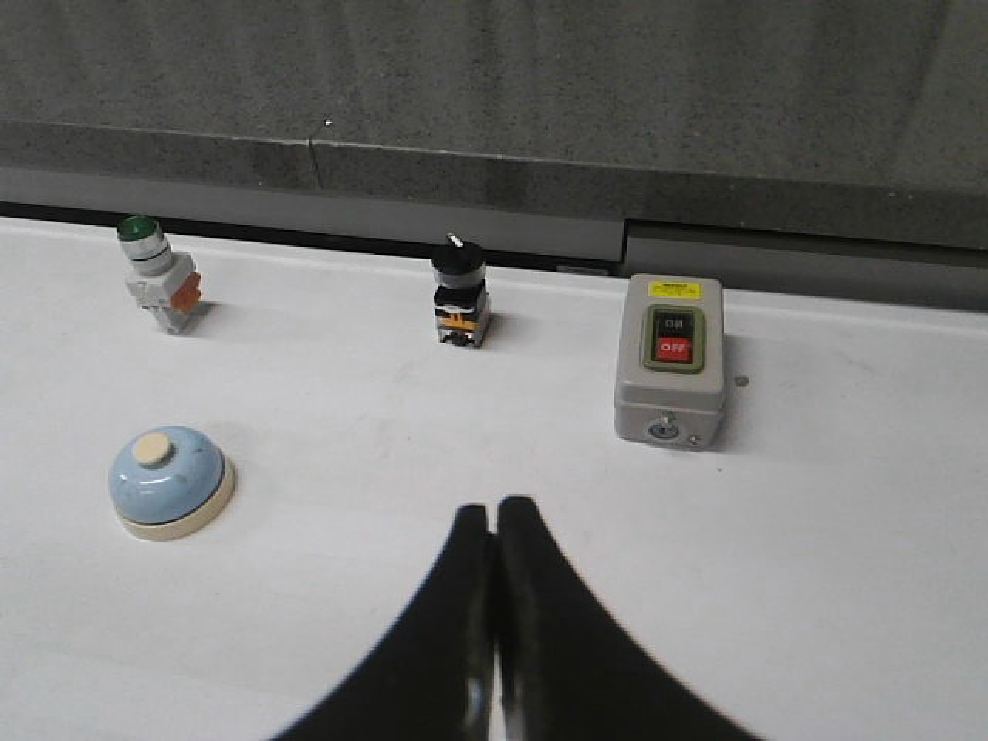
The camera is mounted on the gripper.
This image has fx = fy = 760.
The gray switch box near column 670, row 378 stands 5 cm high.
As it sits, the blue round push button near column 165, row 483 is 4 cm tall.
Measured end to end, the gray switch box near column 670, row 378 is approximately 10 cm.
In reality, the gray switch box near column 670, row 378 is 6 cm wide.
